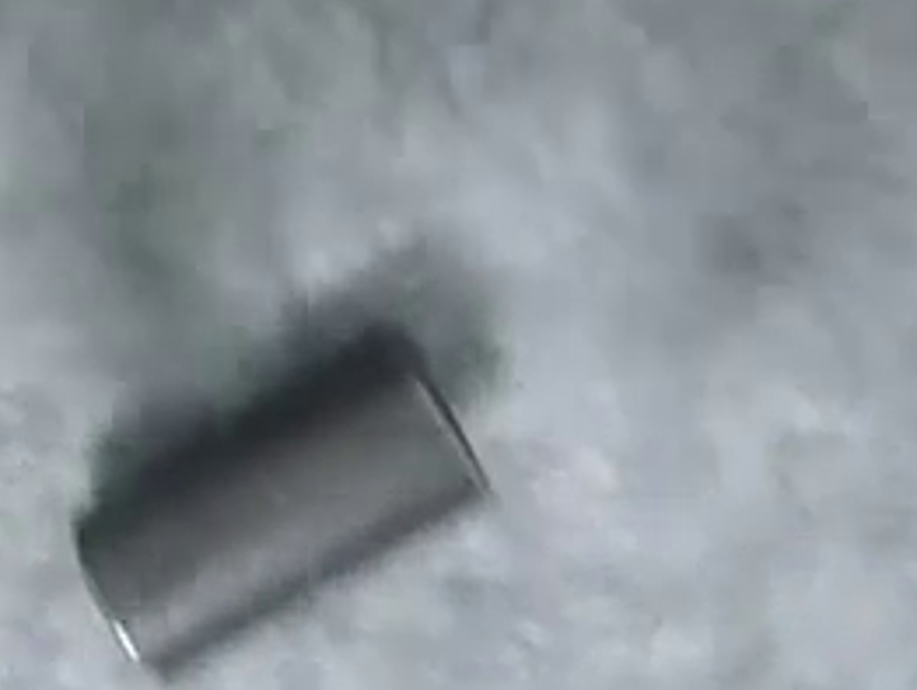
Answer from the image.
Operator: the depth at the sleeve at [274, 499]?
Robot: Around 13.4 cm.
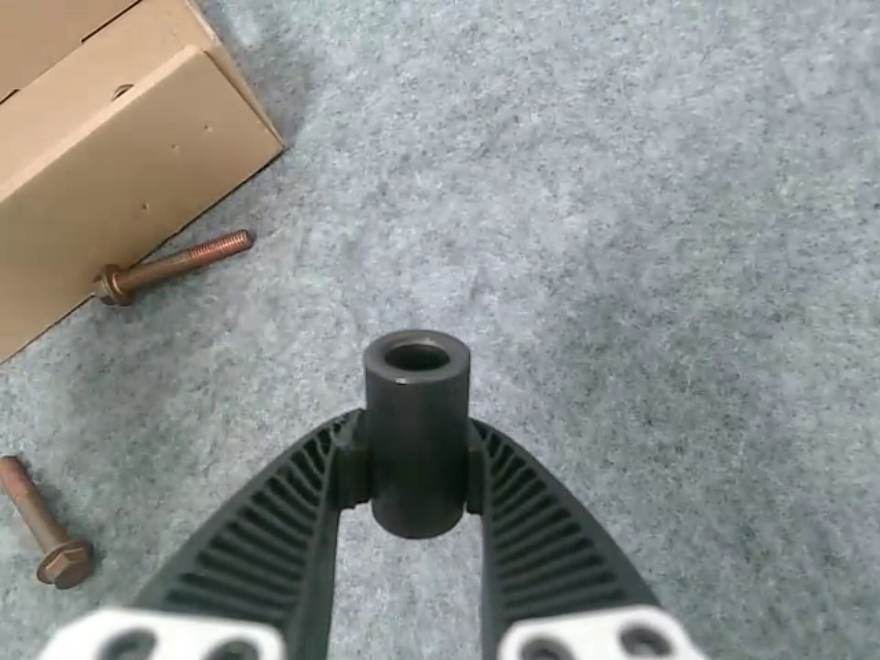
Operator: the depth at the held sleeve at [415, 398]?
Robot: Around 10.9 cm.
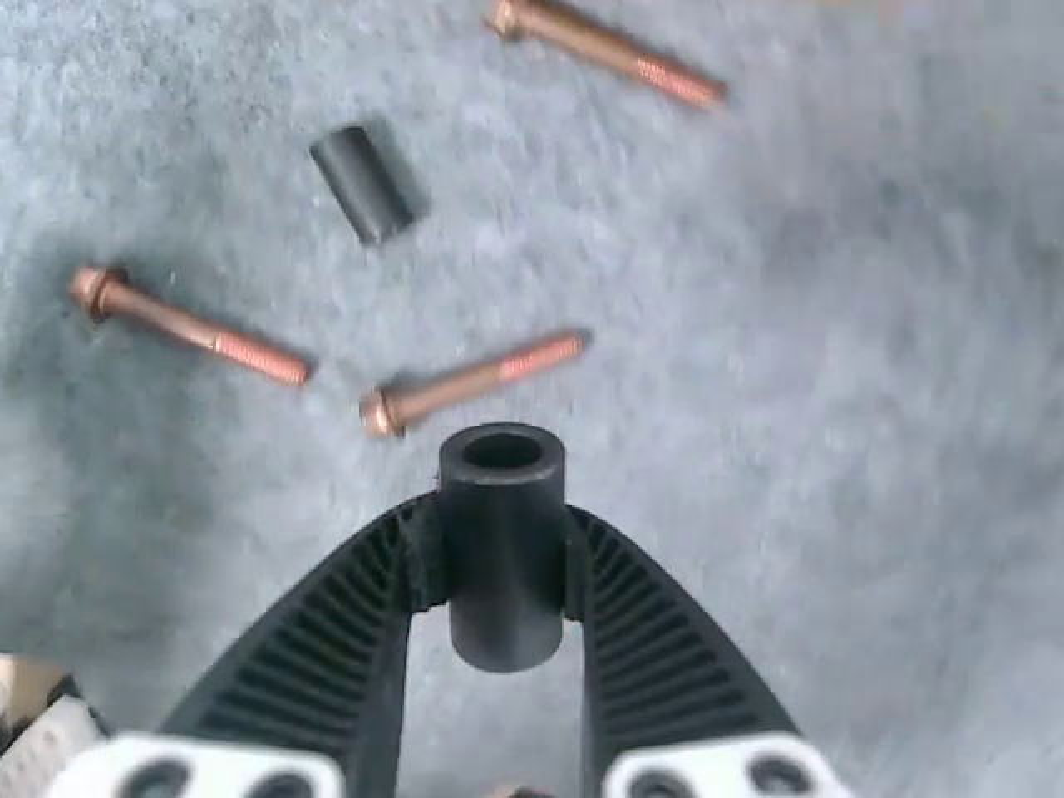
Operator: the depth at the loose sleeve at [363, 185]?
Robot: Around 22.3 cm.
